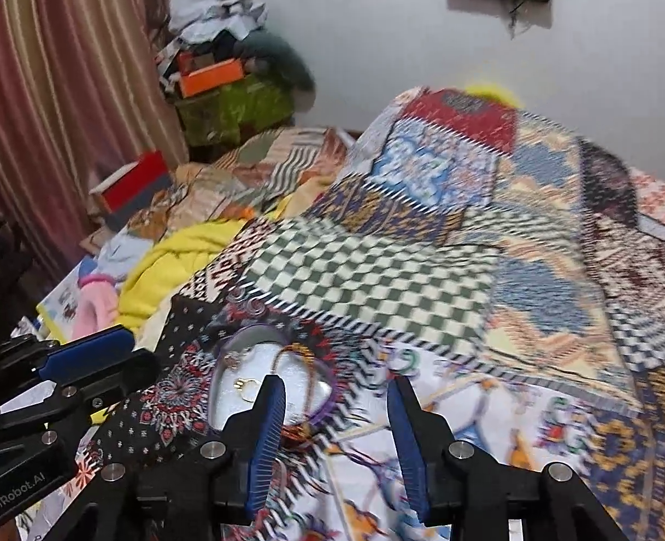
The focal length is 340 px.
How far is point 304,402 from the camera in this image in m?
0.23

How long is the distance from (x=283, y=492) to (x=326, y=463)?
0.127ft

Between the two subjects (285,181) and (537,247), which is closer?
(537,247)

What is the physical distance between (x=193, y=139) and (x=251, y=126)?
0.61 m

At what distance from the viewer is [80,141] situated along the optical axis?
1231mm

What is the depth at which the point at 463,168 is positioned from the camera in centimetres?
56.9

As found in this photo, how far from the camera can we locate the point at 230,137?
4.795 feet

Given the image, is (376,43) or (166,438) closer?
(166,438)

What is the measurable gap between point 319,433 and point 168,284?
13.36 inches

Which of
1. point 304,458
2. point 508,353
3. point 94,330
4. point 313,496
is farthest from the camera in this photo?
point 94,330

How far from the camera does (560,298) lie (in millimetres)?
299

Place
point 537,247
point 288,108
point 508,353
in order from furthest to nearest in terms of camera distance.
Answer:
point 288,108 > point 537,247 > point 508,353

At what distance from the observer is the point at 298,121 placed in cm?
178.5

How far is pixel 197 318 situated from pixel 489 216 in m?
0.42

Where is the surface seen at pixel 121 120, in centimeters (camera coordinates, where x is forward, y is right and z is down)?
(135.8, -106.7, -79.5)

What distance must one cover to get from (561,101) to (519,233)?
108.9cm

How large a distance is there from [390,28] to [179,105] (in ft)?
3.51

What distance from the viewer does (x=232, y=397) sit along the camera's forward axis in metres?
0.24

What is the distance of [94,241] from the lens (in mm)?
1031

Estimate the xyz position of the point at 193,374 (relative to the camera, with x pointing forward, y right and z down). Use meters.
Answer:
(0.278, -0.127, 0.093)

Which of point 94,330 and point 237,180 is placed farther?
point 237,180

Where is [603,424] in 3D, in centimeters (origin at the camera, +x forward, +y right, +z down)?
(18.1, 21.6, 11.5)

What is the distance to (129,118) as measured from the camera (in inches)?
54.40
